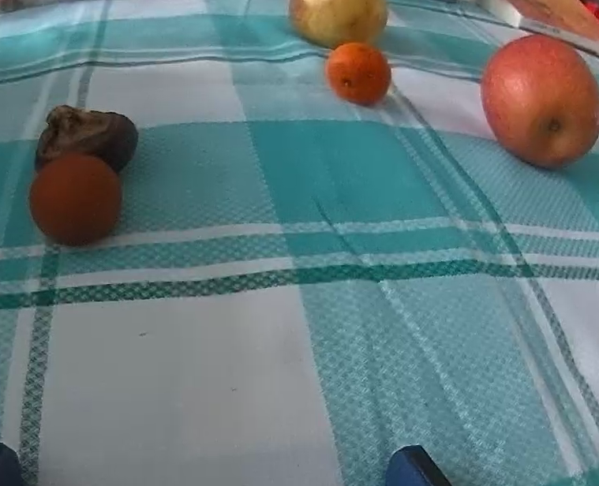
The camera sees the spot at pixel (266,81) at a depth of 256 millimeters.
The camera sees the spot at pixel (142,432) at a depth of 110 millimeters.
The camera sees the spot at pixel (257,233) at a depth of 168 millimeters.
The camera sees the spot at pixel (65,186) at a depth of 142 millimeters.
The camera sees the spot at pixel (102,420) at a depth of 110 millimeters.
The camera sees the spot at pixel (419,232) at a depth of 181 millimeters.
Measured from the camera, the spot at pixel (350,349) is 138 millimeters away.
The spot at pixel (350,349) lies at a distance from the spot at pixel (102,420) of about 72 millimeters.
